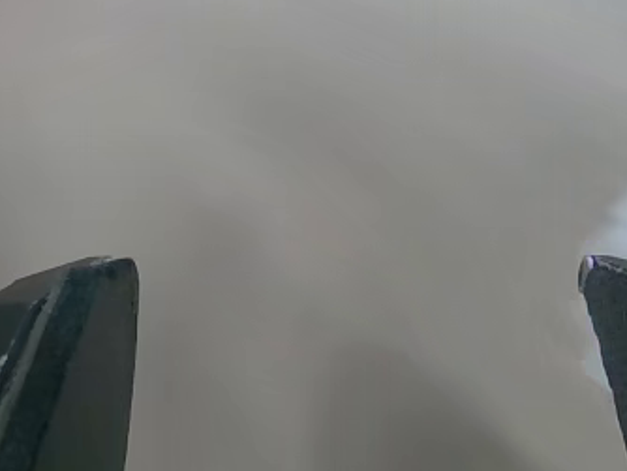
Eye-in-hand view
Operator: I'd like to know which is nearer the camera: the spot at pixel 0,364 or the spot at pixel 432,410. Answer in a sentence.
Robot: When the spot at pixel 0,364 and the spot at pixel 432,410 are compared by distance to the camera, the closer is the spot at pixel 0,364.
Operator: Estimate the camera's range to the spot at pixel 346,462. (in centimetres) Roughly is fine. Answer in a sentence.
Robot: Seen from the camera, the spot at pixel 346,462 lies at a depth of 12 centimetres.
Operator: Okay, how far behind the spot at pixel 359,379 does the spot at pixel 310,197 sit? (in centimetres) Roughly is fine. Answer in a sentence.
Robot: Subtracting the depth of the spot at pixel 359,379 from that of the spot at pixel 310,197 gives 3 centimetres.
